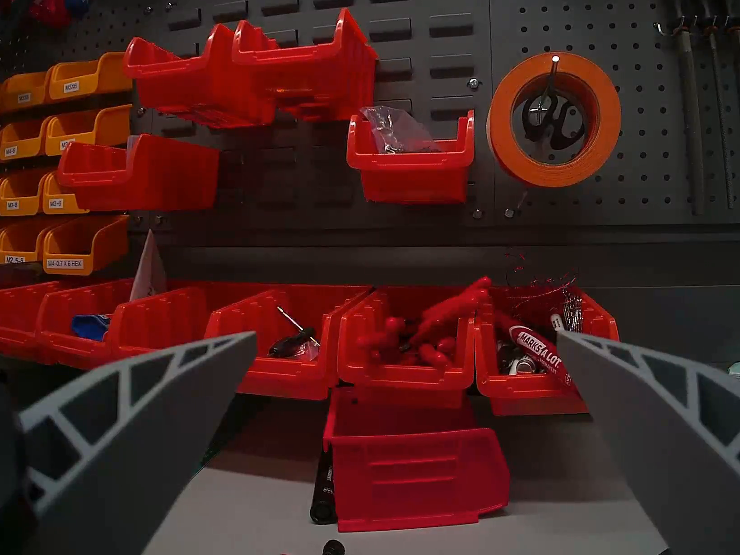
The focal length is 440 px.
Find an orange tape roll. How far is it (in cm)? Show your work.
Location: (581, 81)
Endpoints: (487, 120), (620, 120)
Size in pixels = 620 - 487 = 133 px
True size ~ 11.4 cm
Depth = focal length * true size / size in pixels = 440 * 11.4 / 133 = 37.7 cm
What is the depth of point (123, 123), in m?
0.554
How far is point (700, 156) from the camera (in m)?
0.439
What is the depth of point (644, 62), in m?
0.474
